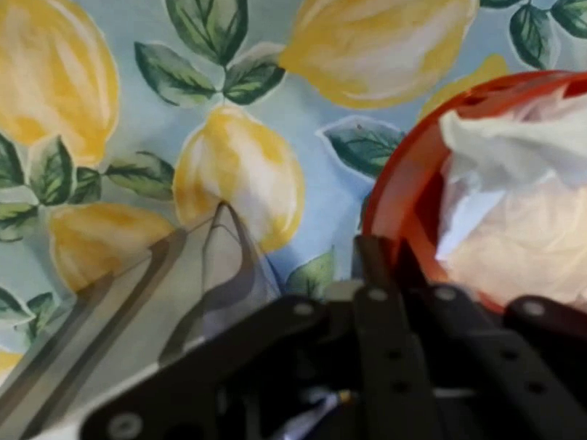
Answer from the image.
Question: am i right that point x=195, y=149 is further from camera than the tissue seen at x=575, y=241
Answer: Yes.

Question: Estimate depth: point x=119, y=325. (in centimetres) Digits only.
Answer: 19.1

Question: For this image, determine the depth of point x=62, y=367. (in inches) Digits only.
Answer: 7.4

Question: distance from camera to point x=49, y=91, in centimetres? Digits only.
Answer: 25.2

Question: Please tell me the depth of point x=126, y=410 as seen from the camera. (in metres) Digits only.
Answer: 0.089

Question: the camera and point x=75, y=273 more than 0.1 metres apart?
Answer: Yes.

